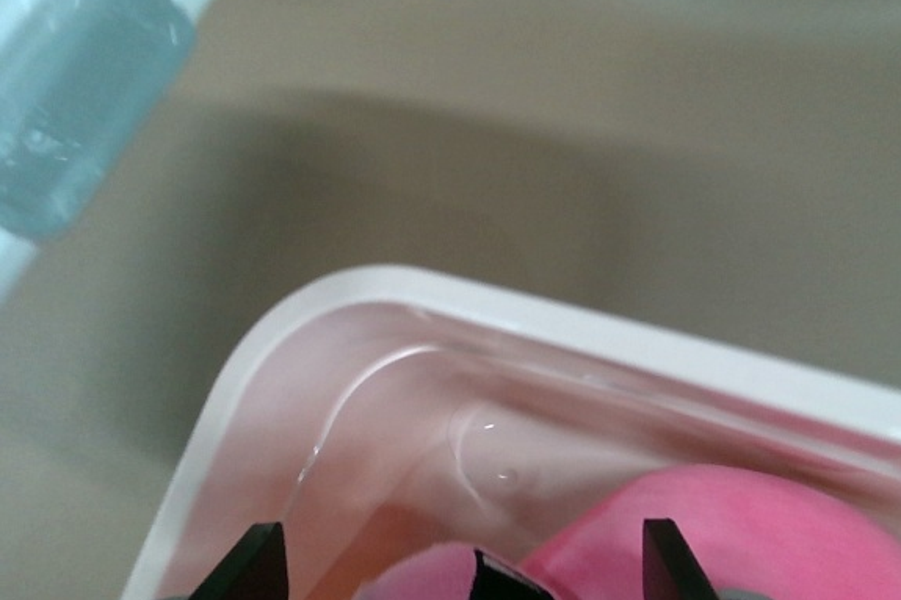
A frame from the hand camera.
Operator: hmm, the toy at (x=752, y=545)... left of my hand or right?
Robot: Right
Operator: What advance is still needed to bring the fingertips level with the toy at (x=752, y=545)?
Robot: Approximately 1.9 centimetres
